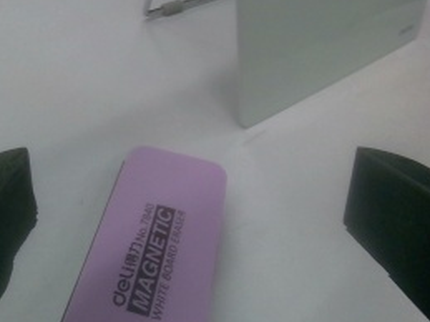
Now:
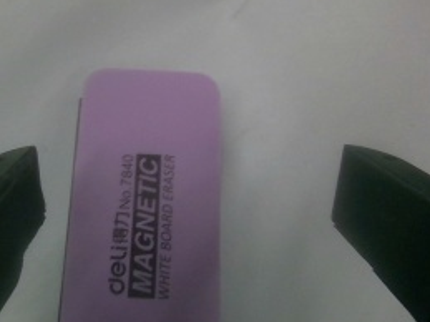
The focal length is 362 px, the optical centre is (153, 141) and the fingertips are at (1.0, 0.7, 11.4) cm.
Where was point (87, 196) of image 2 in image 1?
[111, 225]
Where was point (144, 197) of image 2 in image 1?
[156, 236]
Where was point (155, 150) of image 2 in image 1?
[171, 204]
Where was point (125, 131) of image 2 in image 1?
[151, 187]
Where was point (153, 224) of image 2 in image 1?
[159, 258]
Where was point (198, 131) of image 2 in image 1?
[207, 199]
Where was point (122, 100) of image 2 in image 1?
[153, 167]
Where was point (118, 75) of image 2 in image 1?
[154, 151]
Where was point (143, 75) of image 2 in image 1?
[172, 154]
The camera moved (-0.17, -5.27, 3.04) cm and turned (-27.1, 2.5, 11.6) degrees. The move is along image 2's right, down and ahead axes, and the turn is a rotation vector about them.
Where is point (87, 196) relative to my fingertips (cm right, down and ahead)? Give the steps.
Match in image 1: (111, 225)
Lens distortion: small
Corrected for the turn = (111, 225) rotated by (27.1, -2.5, -11.6) degrees = (95, 60)
Shift in y = 60 - 196 = -136 px
Pixels from centre = 60 - 141 = -81 px
Depth = (focal length × move down - pixels from centre × move ahead) / shift = (362 × (-5.27) - (-81) × 3.04) / (-136) = (-1907.74 - (-246.24)) / (-136) = -1661.5 / (-136) = 12.2 cm
Right of the camera = (x - centre x) × depth / focal length = (87 - 153) × 12.2 / 362 = -2.2 cm
Down from the camera = (y - centre y) × depth / focal length = (196 - 141) × 12.2 / 362 = 1.9 cm
From the fingertips = (right, down, depth) - fingertips = (-2.2, 1.9, 12.2) - (1.0, 0.7, 11.4) = (-3.2, 1.2, 0.8) cm
Between the fingers? maybe
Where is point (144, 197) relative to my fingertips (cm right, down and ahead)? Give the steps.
Match in image 1: (156, 236)
Lens distortion: small
Corrected for the turn = (156, 236) rotated by (27.1, -2.5, -11.6) degrees = (141, 62)
Shift in y = 62 - 197 = -135 px
Pixels from centre = 62 - 141 = -79 px
Depth = (focal length × move down - pixels from centre × move ahead) / shift = (362 × (-5.27) - (-79) × 3.04) / (-135) = (-1907.74 - (-240.16)) / (-135) = -1667.58 / (-135) = 12.4 cm
Right of the camera = (x - centre x) × depth / focal length = (144 - 153) × 12.4 / 362 = -0.3 cm
Down from the camera = (y - centre y) × depth / focal length = (197 - 141) × 12.4 / 362 = 1.9 cm
From the fingertips = (right, down, depth) - fingertips = (-0.3, 1.9, 12.4) - (1.0, 0.7, 11.4) = (-1.3, 1.2, 1.0) cm
Between the fingers? maybe
